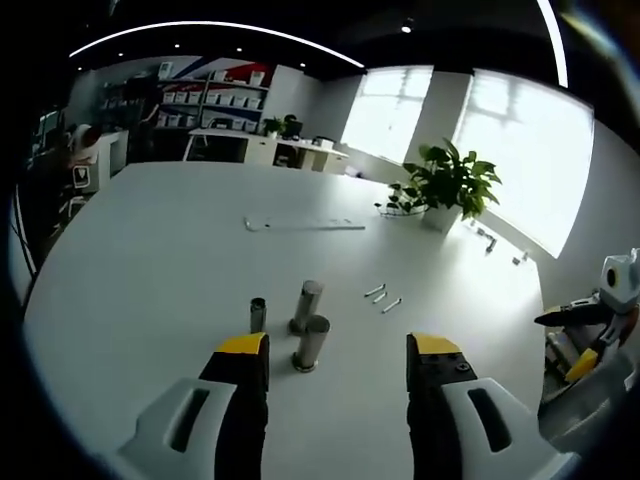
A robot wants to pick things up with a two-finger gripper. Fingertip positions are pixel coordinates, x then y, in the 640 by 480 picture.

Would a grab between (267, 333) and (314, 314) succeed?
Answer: No

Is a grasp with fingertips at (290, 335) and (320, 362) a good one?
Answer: Yes

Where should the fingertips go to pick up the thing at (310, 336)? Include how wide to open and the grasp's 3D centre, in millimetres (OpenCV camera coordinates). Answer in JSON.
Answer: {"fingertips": [[288, 336], [332, 353]], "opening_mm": 41, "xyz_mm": [-20, 87, 168]}

